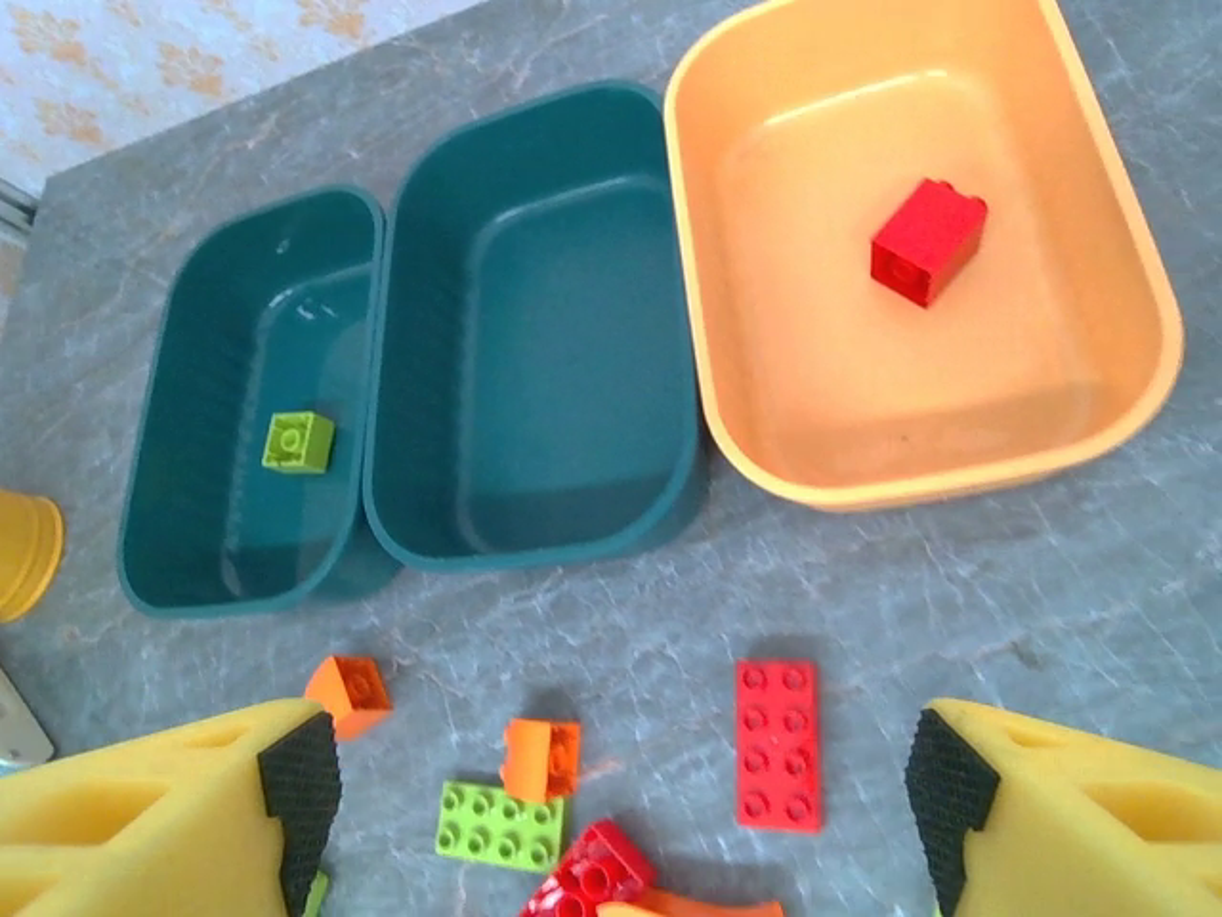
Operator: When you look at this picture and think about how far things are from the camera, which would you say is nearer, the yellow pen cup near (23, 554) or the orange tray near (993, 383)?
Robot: the orange tray
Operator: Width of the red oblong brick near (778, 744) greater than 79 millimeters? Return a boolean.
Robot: false
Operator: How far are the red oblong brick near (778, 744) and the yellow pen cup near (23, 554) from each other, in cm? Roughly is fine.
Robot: 51 centimeters
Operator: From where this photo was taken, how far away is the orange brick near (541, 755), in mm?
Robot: 317 millimeters
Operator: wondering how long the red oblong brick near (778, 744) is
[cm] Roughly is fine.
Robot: 6 centimeters
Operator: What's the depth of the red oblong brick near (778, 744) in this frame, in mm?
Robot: 296 millimeters
